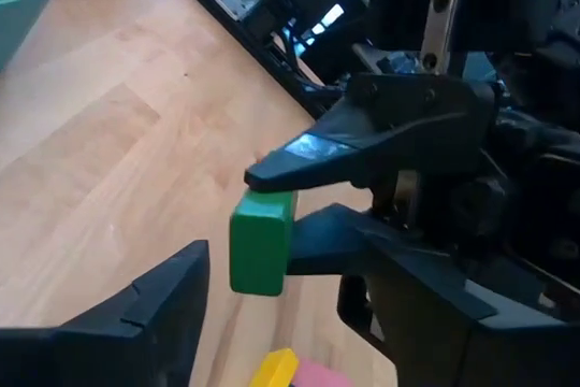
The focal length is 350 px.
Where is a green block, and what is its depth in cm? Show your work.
Position in the image: (261, 220)
Edge pixels: (254, 294), (265, 193)
Size in the image = √((265 - 254)² + (294 - 193)²) = 102 px
Physical size ≈ 3.0 cm
Depth = focal length · physical size / size in the image = 350 · 3.0 / 102 = 10.3 cm
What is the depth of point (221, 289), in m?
0.286
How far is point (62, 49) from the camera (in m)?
0.299
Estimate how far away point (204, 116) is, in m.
0.391
